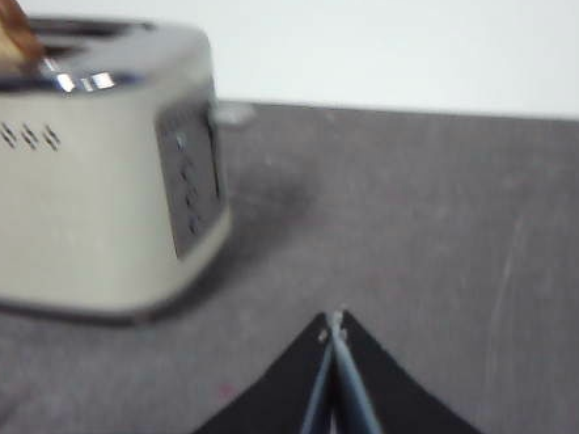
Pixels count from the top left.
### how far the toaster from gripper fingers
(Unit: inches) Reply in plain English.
It's 10.9 inches.

